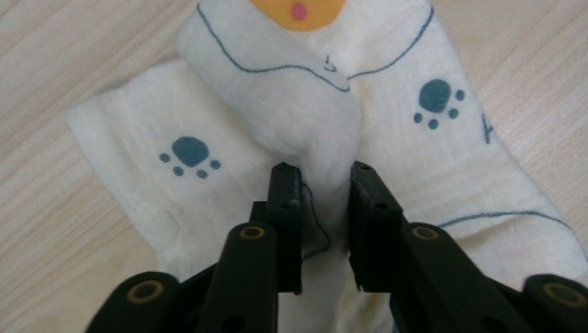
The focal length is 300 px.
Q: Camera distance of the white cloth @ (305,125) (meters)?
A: Roughly 0.089 m
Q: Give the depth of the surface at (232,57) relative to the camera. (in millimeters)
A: Roughly 89 mm
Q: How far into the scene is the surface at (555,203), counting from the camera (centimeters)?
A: Roughly 10.9 cm
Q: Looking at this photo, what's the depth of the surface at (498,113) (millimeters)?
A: Roughly 109 mm
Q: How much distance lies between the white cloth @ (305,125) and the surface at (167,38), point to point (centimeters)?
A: Roughly 6.0 cm
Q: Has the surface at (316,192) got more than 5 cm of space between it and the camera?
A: Yes
